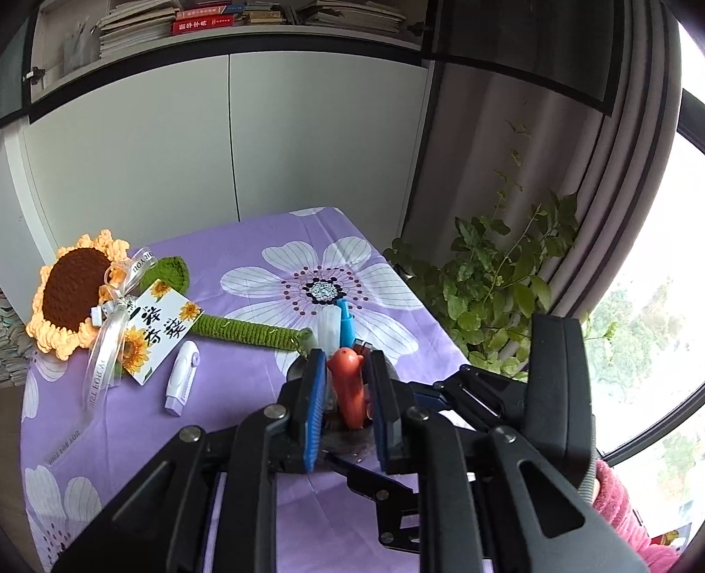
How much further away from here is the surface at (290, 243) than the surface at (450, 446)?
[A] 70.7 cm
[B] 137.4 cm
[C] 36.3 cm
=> C
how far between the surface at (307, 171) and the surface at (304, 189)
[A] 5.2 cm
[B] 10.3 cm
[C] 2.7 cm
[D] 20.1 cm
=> A
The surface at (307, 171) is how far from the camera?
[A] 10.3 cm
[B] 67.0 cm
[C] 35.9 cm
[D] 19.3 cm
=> B
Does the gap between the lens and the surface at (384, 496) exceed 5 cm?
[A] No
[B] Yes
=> B
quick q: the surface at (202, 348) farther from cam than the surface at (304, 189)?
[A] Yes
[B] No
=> B
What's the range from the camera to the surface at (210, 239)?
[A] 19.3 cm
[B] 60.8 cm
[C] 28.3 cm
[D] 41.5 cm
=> D
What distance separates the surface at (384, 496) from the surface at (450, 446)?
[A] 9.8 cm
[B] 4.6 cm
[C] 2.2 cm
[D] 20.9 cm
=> A
